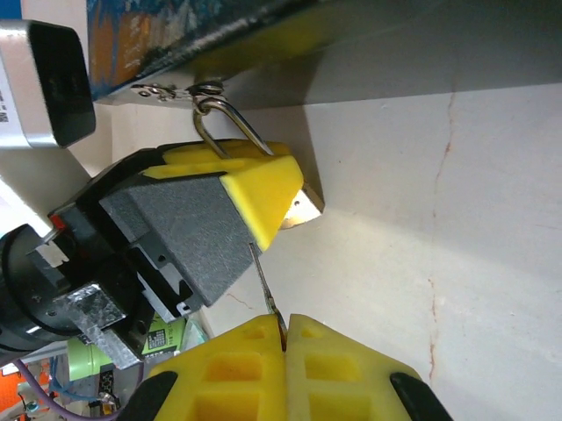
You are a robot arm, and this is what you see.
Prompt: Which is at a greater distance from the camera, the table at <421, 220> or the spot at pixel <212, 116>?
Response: the spot at pixel <212, 116>

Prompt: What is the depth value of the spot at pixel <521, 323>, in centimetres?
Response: 10.1 centimetres

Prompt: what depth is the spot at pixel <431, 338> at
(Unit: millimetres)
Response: 125 millimetres

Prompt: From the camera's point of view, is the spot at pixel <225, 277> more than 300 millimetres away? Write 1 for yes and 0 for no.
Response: 0

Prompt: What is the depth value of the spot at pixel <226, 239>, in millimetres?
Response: 135 millimetres

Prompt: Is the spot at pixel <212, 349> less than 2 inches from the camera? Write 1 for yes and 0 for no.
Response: 0

